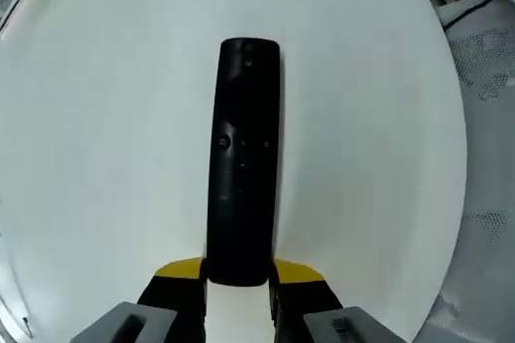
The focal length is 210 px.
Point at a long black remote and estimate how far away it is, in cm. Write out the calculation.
Location: (245, 128)
Endpoints: (211, 160), (277, 164)
Span in pixels = √((277 - 211)² + (164 - 160)²) = 66 px
Actual span ≈ 3.6 cm
Distance = focal length × actual span / span in pixels = 210 × 3.6 / 66 = 11.5 cm
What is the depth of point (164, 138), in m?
0.13
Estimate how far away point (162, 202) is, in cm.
13.1
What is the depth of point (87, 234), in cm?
13.4
